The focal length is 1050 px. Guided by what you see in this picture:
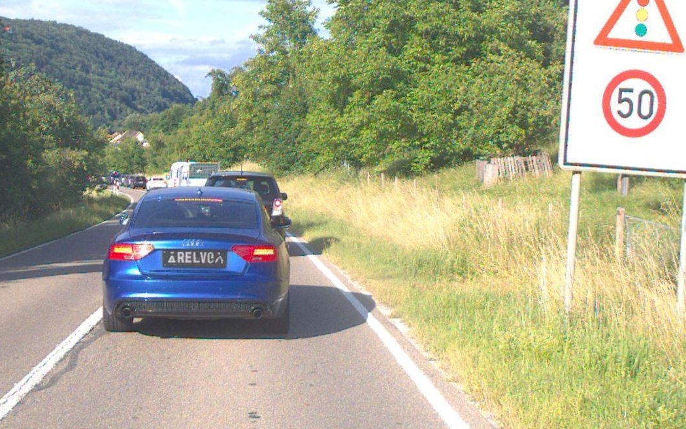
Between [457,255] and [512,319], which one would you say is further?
[457,255]

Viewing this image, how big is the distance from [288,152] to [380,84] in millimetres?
27565

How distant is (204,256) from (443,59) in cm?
3798

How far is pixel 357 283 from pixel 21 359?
7.76m

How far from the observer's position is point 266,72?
77.4 metres

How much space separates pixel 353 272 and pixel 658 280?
598 centimetres

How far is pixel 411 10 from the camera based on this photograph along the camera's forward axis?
45.7 meters

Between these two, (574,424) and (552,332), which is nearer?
(574,424)

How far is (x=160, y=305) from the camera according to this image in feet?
30.8

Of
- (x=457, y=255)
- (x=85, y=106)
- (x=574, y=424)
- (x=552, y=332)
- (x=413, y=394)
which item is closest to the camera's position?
(x=574, y=424)

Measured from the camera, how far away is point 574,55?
9.46m

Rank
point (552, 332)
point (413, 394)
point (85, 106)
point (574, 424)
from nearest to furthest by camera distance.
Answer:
point (574, 424) → point (413, 394) → point (552, 332) → point (85, 106)

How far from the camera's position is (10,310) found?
1148cm

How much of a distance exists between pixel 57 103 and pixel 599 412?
151 feet

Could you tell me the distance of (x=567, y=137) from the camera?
9473mm

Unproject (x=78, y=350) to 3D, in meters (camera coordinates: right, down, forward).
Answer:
(-2.32, 1.14, 9.14)

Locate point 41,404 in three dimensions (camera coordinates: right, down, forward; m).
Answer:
(-2.01, 1.21, 6.96)

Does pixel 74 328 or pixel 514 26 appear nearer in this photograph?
pixel 74 328

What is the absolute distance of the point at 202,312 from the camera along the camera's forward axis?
9.30 metres

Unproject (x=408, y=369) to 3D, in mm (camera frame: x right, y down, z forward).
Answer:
(519, 1191, 8633)

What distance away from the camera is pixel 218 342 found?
973 centimetres

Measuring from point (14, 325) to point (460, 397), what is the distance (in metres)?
5.07

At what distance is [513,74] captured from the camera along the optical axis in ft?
123
